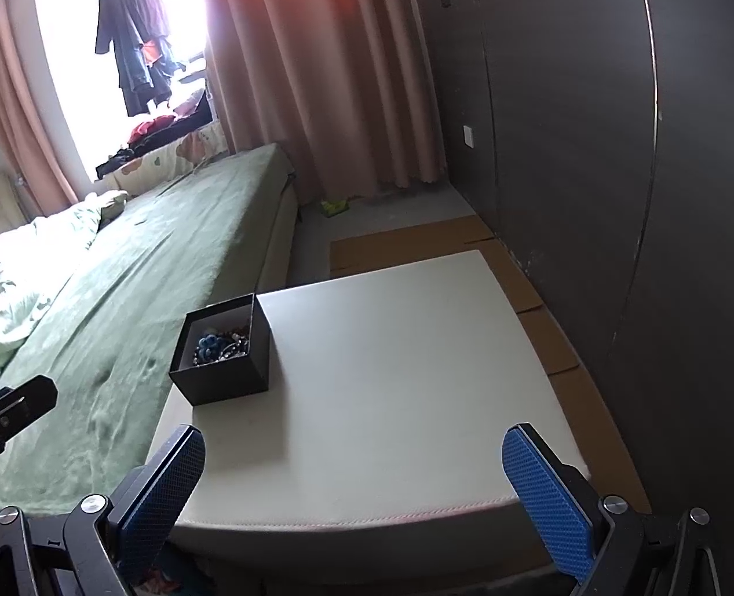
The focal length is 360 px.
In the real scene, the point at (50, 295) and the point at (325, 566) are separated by 1.184 metres, point to point.
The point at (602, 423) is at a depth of 0.651 metres.
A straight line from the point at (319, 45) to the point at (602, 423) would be 1.718 metres long.
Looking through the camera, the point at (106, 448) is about 0.332 metres away.
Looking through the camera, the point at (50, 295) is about 0.842 metres away.
